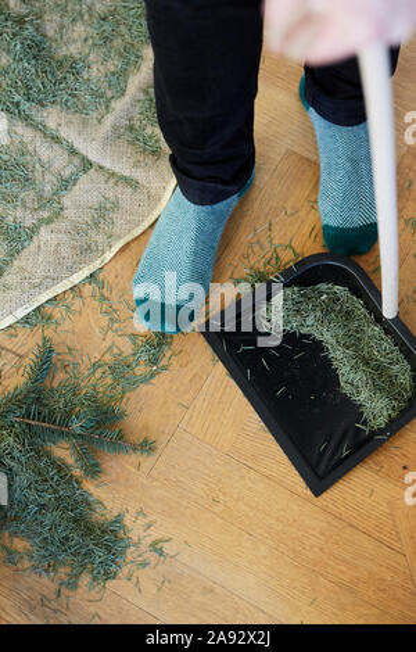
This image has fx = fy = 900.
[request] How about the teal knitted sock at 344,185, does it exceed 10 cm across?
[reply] nope
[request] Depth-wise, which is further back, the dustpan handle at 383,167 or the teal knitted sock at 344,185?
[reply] the teal knitted sock
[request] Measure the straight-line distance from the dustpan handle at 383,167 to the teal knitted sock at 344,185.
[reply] 37.9 cm
